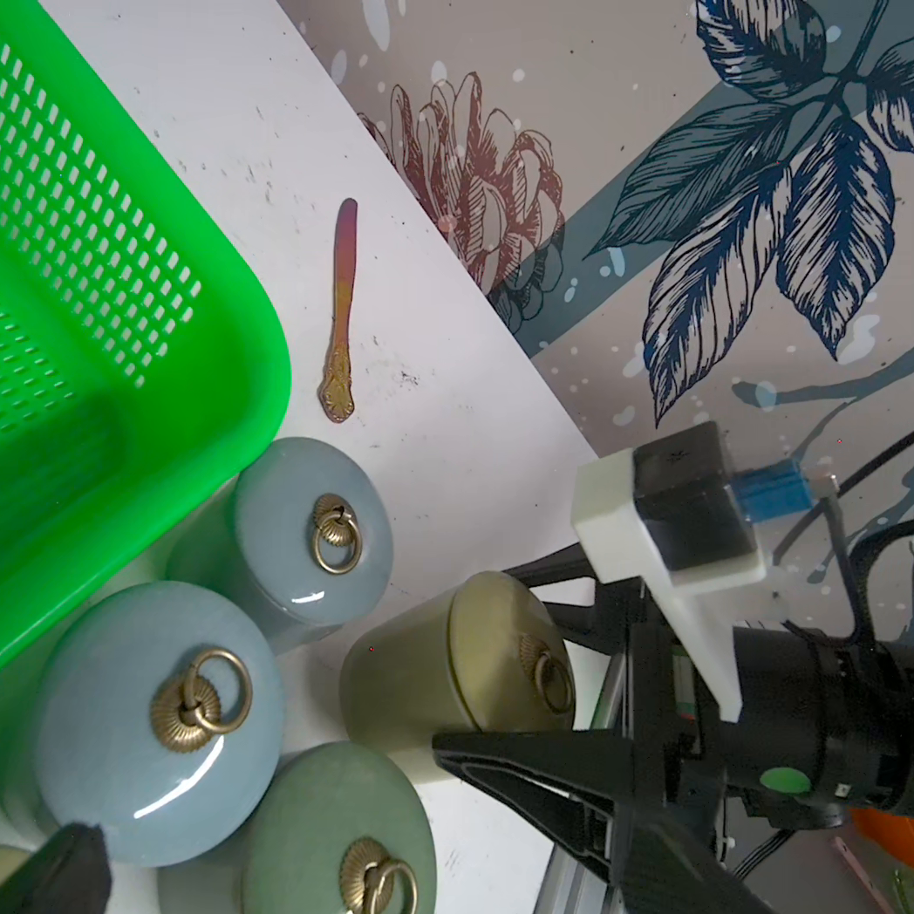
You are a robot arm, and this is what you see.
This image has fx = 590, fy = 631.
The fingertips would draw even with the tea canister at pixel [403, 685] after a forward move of five inches.
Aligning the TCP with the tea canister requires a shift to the right.
